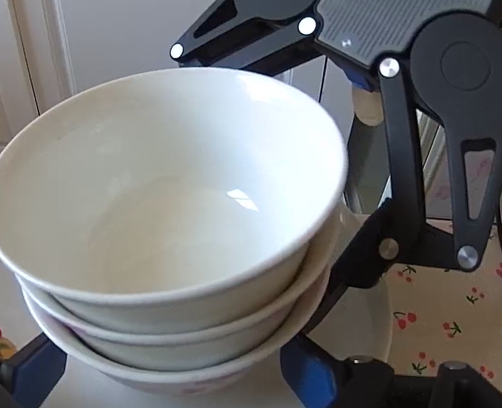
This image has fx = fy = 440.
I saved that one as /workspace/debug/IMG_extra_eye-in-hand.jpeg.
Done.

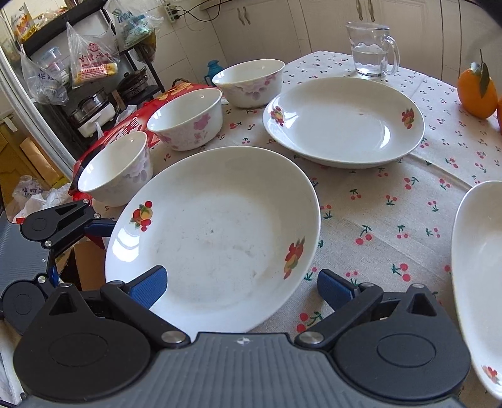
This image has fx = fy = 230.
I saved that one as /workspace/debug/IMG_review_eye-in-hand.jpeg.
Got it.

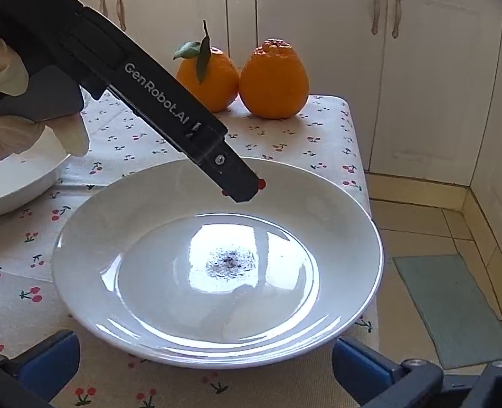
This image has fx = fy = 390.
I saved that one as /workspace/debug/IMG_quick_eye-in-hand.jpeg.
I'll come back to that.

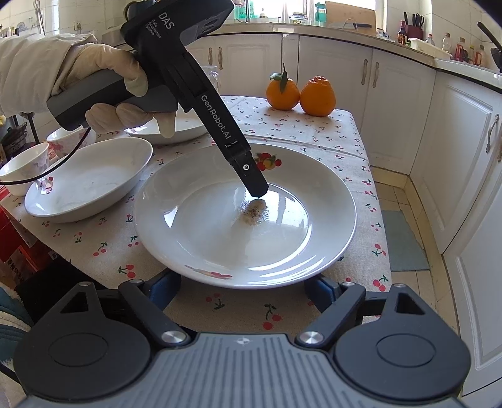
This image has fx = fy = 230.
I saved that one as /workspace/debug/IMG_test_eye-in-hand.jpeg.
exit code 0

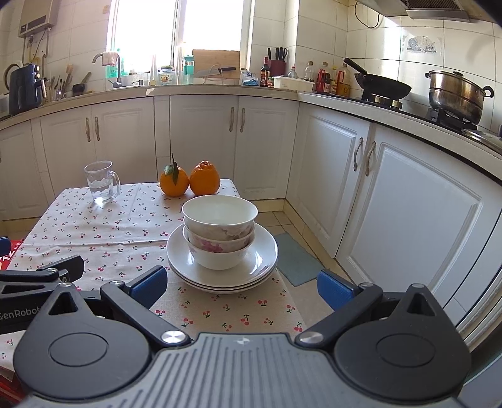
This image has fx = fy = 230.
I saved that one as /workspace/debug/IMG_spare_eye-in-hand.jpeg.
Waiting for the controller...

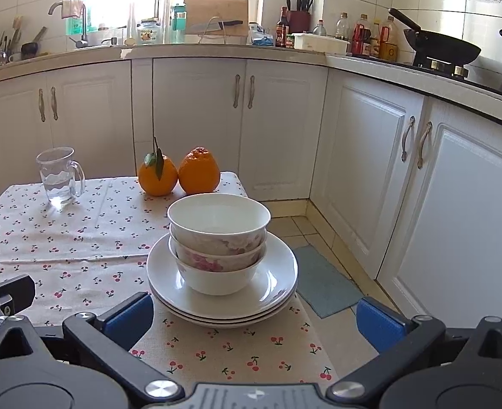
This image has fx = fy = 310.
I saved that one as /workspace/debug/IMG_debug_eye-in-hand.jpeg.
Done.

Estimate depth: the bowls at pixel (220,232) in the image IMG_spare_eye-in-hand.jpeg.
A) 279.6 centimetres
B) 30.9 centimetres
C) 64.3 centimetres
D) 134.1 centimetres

B

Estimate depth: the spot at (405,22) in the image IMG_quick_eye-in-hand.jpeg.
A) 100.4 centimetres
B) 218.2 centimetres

A

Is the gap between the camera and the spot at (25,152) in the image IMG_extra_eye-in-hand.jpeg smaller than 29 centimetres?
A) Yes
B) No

A

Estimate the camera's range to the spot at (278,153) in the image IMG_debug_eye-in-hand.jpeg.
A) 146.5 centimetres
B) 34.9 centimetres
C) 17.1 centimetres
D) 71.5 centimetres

A

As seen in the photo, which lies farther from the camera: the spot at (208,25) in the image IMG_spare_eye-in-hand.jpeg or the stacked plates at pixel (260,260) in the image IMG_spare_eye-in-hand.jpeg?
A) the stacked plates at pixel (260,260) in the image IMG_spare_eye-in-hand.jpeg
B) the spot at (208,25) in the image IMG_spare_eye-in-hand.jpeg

B

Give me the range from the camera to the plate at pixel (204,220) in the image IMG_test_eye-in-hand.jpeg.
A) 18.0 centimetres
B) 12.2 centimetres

A

